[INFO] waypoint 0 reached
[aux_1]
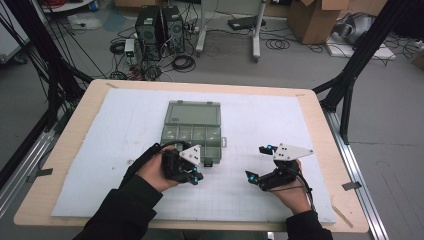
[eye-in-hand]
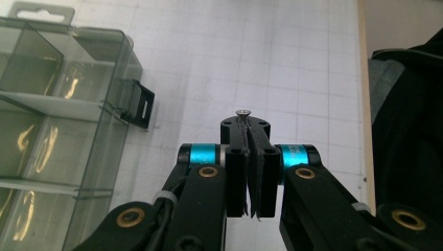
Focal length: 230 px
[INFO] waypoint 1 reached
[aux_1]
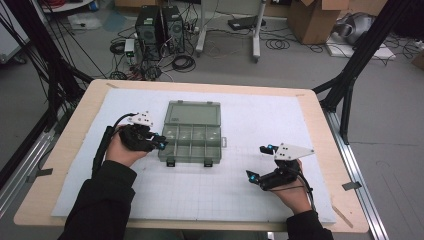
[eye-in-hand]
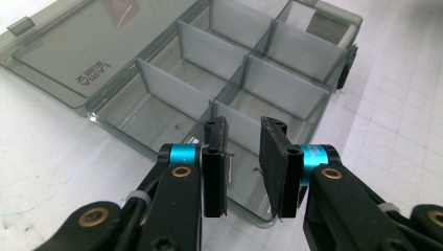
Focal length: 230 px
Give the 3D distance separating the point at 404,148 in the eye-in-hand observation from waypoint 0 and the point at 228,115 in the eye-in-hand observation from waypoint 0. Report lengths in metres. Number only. 0.229
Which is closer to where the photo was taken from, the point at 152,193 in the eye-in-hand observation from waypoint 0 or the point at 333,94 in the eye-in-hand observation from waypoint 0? point at 152,193 in the eye-in-hand observation from waypoint 0
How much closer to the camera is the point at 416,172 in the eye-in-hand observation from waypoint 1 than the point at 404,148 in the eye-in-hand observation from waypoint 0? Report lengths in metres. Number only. 0.082
